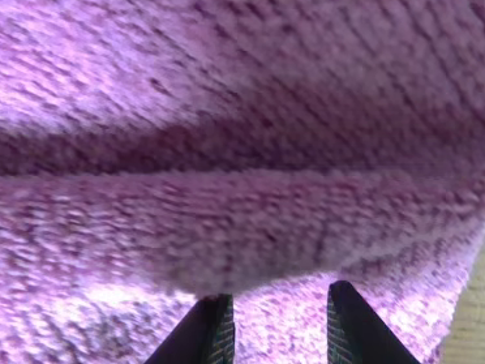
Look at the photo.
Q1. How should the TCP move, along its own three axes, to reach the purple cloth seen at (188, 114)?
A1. left by 17mm, up by 45mm, forward by 6mm

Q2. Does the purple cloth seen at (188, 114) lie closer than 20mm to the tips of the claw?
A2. no

